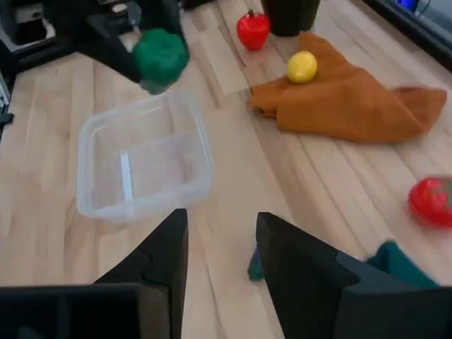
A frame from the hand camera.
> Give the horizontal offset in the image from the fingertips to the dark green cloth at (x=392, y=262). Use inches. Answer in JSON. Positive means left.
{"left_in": -6}
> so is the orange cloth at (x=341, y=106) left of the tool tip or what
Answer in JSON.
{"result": false}
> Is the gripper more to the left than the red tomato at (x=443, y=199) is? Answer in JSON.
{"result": true}
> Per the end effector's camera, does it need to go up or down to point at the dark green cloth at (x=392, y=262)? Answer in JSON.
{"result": "down"}
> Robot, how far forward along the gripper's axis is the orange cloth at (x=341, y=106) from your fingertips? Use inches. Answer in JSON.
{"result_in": 12}
